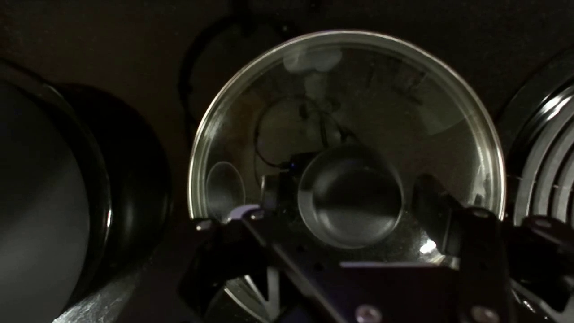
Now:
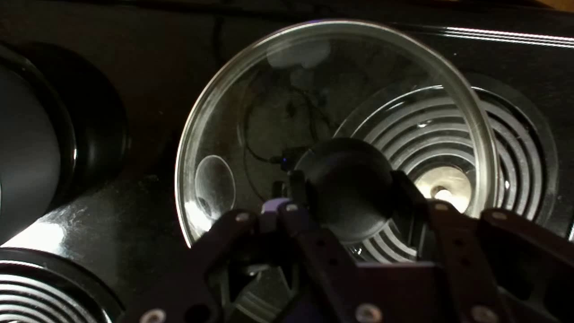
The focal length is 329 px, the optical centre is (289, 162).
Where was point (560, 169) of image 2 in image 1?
out of view
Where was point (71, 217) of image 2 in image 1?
[103, 312]
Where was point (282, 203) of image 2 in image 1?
on the gripper
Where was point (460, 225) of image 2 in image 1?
on the gripper
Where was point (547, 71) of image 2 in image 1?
out of view
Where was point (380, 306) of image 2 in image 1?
on the gripper
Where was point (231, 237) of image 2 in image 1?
on the gripper
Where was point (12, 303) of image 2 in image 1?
out of view
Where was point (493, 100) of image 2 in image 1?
out of view
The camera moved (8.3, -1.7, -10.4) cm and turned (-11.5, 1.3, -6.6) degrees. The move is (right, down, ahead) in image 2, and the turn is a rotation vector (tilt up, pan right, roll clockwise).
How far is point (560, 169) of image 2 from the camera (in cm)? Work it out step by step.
In image 1: out of view, so can't triangulate
Depth by eye ≈ 32.0 cm
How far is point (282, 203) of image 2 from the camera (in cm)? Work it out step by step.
In image 1: it moves with the camera, so can't triangulate
Depth by eye ≈ 13.0 cm
